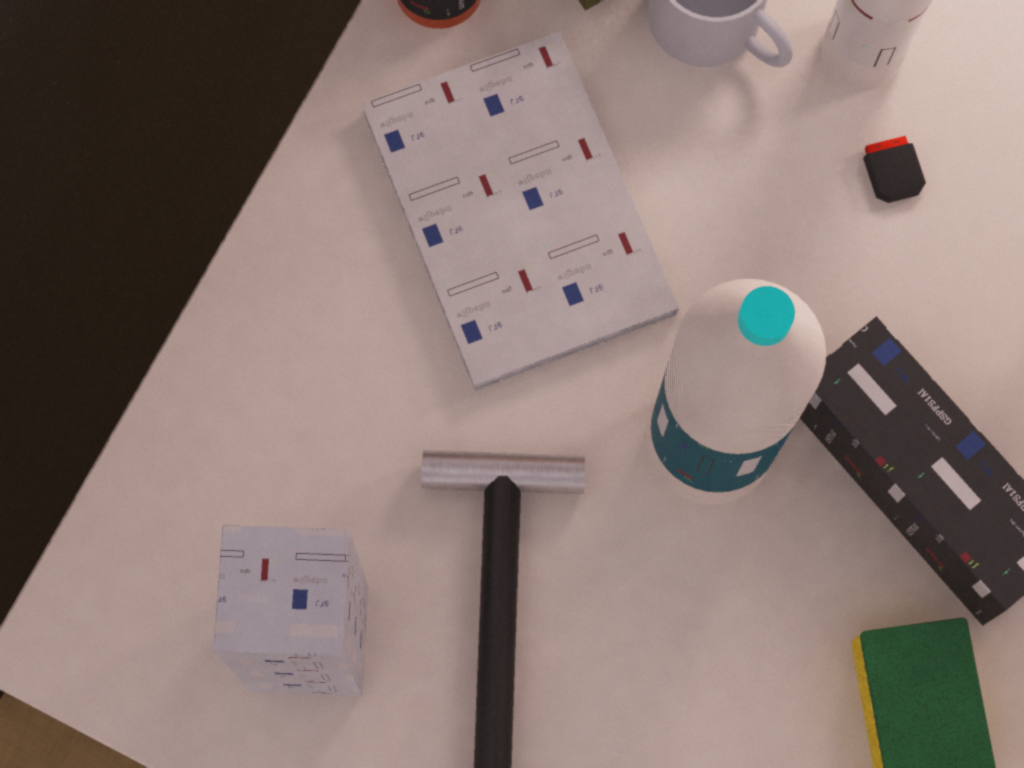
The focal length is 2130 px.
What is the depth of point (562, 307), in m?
1.47
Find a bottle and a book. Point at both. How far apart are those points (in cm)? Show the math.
Bottle: at (733, 389), depth ≈ 121.1 cm
Book: at (519, 210), depth ≈ 148.9 cm
Gap across the image ≈ 17.4 cm
Depth gap = 148.9 - 121.1 = 27.8 cm
Distance = √(gap across the image² + depth gap²) = √(17.4² + 27.8²) = 32.8 cm
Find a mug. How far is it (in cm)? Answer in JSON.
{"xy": [716, 33], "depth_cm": 148.0}
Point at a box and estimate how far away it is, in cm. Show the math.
Location: (924, 467)
Edges: (883, 513), (978, 429)
Apparent size = √((978 - 883)² + (513 - 429)²) = 127 px
Real size ≈ 8.9 cm
Distance from the camera = focal length × real size / apparent size = 2130 × 8.9 / 127 = 149.3 cm
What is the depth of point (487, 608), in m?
1.41
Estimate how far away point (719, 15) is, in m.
1.54
